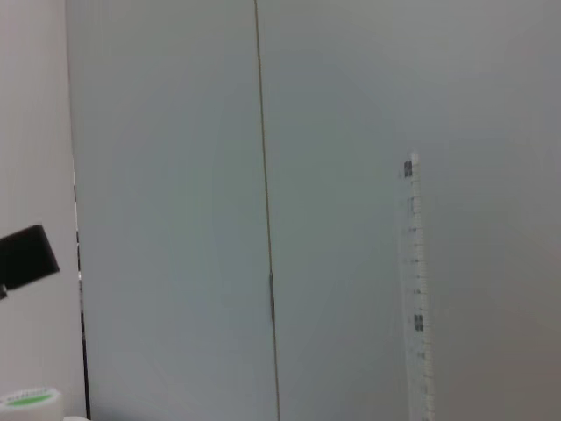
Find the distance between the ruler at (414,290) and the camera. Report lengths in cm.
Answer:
The camera sees the ruler at (414,290) at a depth of 41.0 cm.
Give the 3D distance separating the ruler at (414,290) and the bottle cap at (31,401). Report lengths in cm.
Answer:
The actual distance between the ruler at (414,290) and the bottle cap at (31,401) is close to 27.0 cm.
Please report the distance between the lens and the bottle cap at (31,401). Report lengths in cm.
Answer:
Looking through the camera, the bottle cap at (31,401) is about 25.7 cm away.
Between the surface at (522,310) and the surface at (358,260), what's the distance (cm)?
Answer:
The Euclidean distance from the surface at (522,310) to the surface at (358,260) measures 13.1 cm.
